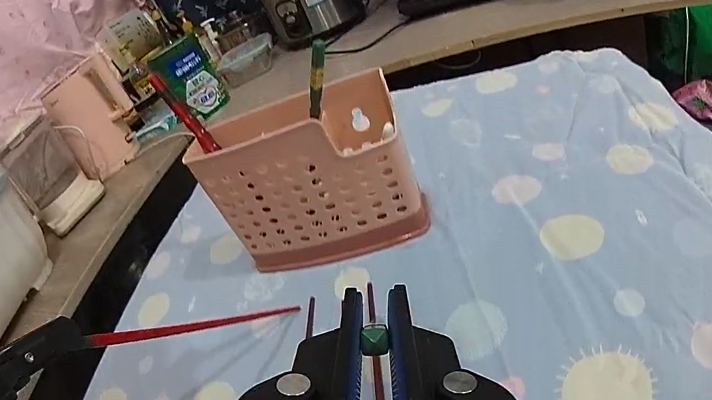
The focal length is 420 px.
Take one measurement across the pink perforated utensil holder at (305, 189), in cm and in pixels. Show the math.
True size ≈ 15.9 cm
Opposite edges: (278, 102), (331, 262)
Apparent size = sqrt((331 - 278)^2 + (262 - 102)^2) = 169 px
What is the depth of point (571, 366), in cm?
23.9
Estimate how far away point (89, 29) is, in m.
1.005
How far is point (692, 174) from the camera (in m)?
0.310
